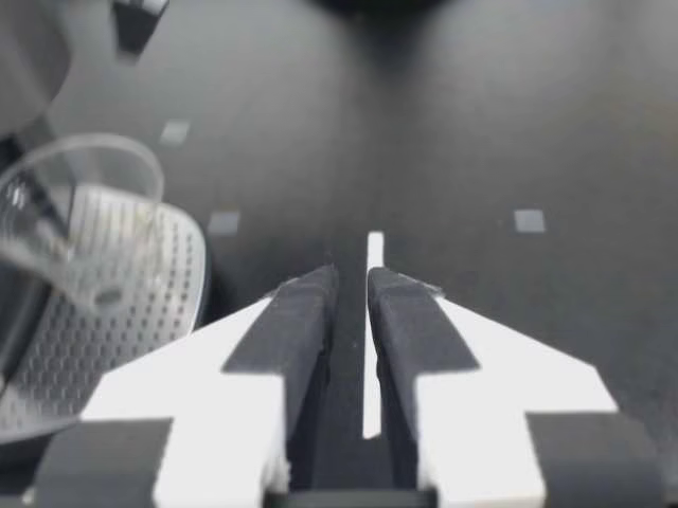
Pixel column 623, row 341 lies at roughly 40.9 centimeters from the camera.
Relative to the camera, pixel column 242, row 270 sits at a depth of 44.9 centimeters.
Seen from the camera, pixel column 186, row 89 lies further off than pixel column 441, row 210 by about 8.9 centimeters.
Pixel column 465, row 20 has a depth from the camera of 60.5 centimeters.
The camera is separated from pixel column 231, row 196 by 49.0 centimeters.
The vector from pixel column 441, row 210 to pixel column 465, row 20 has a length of 22.4 centimeters.
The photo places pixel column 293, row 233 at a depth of 46.7 centimeters.
